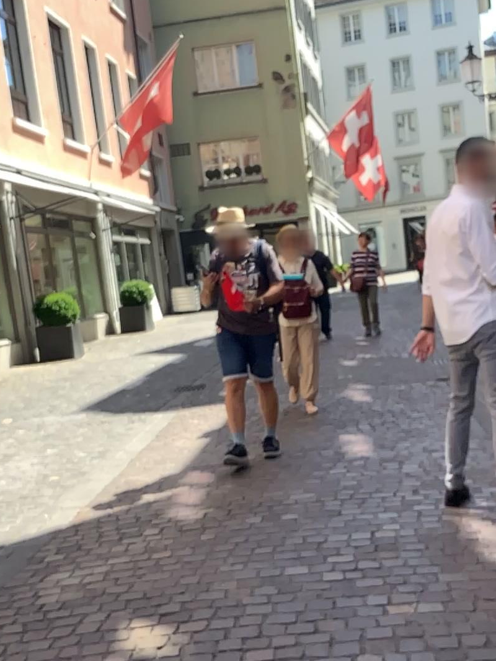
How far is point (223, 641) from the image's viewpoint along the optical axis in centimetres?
338

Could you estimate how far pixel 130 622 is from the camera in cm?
369

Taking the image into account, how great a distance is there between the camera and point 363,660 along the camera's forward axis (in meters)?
3.10

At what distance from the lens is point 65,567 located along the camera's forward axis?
179 inches

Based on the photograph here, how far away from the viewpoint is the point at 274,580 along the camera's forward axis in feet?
13.2
